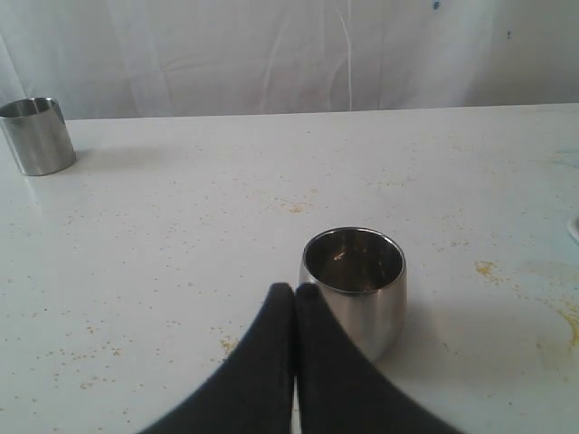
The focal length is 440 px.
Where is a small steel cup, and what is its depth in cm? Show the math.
Pixel: (356, 266)
Edges: (322, 233), (403, 325)
Size in pixels = sqrt((403 - 322)^2 + (325 - 233)^2) = 123 px
Physical size: about 8.3 cm
Distance from the camera = focal length * physical size / size in pixels = 440 * 8.3 / 123 = 29.7 cm
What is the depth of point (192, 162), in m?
0.583
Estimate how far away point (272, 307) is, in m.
0.100
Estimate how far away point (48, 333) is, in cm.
34.1
